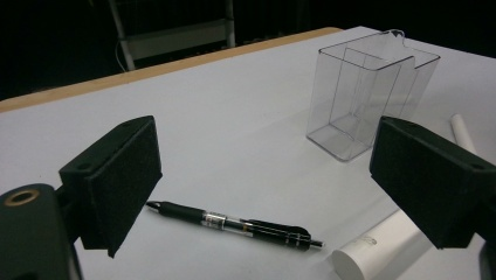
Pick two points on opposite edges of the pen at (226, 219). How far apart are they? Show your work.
Actual span ≈ 14.3 cm
Endpoints: (153, 201), (323, 244)
Span in pixels = √((323 − 153)² + (244 − 201)²) = 175 px
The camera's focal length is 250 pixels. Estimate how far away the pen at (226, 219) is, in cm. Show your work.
Distance from the camera = focal length × actual span / span in pixels = 250 × 14.3 / 175 = 20.4 cm
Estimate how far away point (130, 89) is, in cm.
41.0
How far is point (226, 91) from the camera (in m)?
0.397
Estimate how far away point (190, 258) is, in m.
0.189
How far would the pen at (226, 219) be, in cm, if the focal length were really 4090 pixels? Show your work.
Distance from the camera = focal length × actual span / span in pixels = 4090 × 14.3 / 175 = 334.2 cm
